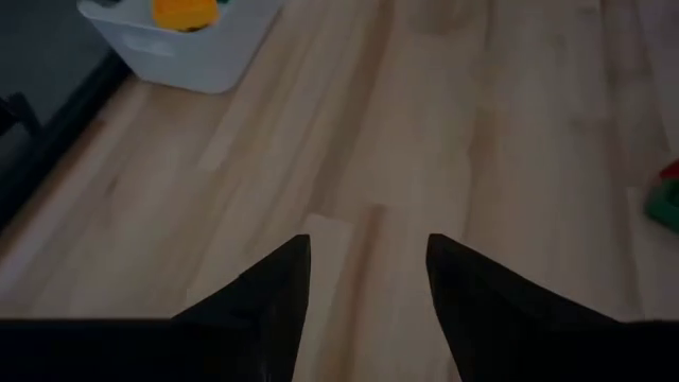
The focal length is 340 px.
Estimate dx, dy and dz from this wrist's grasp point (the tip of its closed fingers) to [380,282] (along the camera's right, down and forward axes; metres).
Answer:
(0.021, 0.052, 0.165)

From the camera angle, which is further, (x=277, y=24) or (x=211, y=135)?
(x=277, y=24)

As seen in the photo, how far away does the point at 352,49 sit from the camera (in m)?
0.406

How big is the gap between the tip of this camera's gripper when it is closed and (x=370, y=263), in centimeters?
17.7

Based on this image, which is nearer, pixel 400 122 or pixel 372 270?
pixel 372 270

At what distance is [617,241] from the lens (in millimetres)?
289

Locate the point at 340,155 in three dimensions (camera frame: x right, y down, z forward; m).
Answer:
(-0.002, -0.037, 0.334)

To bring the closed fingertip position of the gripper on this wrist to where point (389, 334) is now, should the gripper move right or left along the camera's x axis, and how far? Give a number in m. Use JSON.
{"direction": "right", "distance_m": 0.026}

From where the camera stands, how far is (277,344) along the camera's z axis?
70 mm

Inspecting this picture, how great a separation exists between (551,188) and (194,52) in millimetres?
354

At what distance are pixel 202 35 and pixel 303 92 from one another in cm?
11.3

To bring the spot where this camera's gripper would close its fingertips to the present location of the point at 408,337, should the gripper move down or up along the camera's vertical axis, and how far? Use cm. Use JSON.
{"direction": "down", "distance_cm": 8.8}

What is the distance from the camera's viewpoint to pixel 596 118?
353mm

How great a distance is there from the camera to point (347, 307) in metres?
0.266

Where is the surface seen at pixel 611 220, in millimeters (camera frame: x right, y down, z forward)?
(237, 23, 298)

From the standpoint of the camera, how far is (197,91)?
37.3 cm

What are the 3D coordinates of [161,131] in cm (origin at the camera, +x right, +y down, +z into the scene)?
(-18.5, -6.5, 35.1)

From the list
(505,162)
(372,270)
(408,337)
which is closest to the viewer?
(408,337)

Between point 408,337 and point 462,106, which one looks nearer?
point 408,337

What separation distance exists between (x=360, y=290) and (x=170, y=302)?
150mm

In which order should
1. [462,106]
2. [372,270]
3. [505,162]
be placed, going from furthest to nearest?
[462,106], [505,162], [372,270]

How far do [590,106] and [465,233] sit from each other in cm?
21.4

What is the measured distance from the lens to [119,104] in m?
0.369

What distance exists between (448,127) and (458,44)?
132mm

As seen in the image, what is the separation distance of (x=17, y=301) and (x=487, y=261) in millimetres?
355

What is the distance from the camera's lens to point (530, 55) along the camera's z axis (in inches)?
15.71

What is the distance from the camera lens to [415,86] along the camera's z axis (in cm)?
37.7
